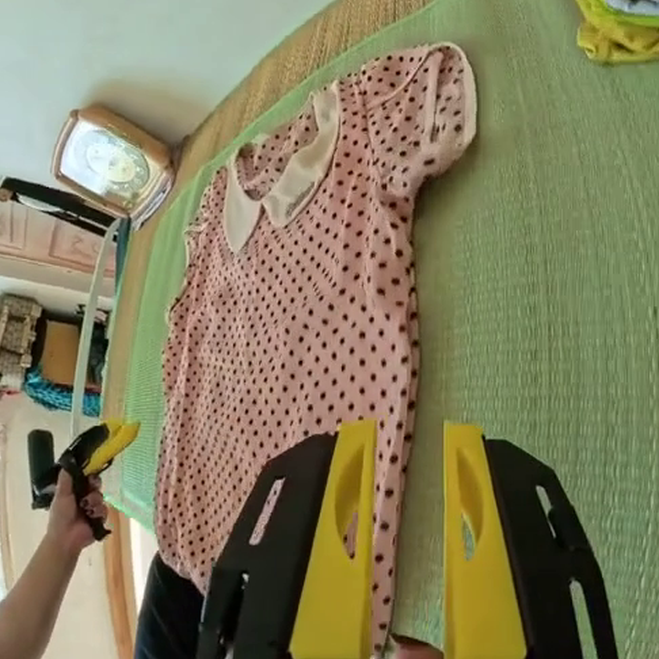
how far away is pixel (197, 383) from the camera in this shot
Measure in cm.
About 51.0 centimetres

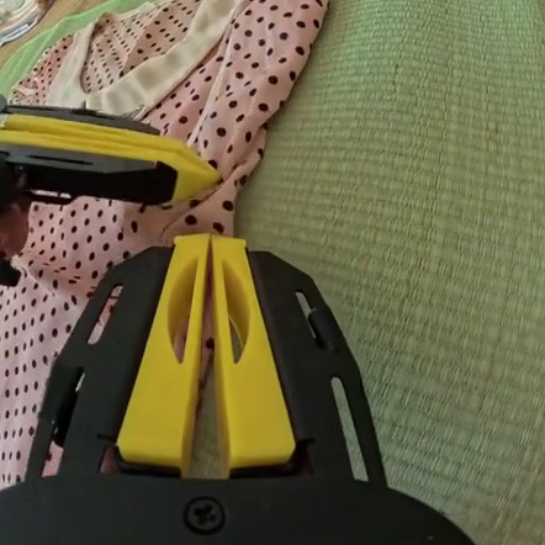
how far away is pixel (469, 205) from the camera in this shot
Measure in cm.
About 14.3 centimetres

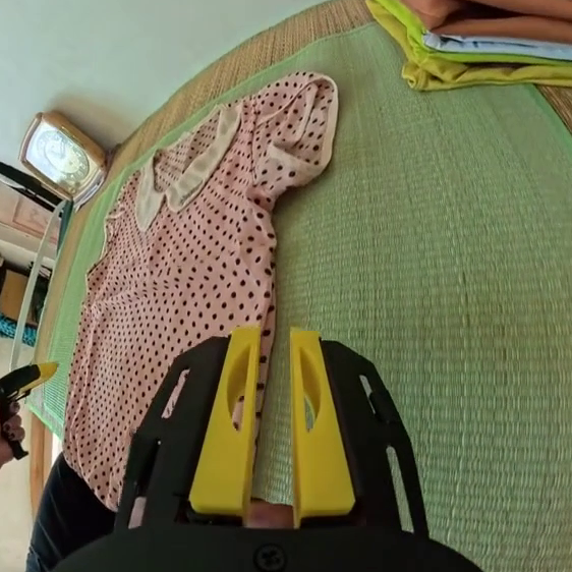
how far away is pixel (433, 481) from the camera in this shot
Measure in cm.
About 12.2 centimetres

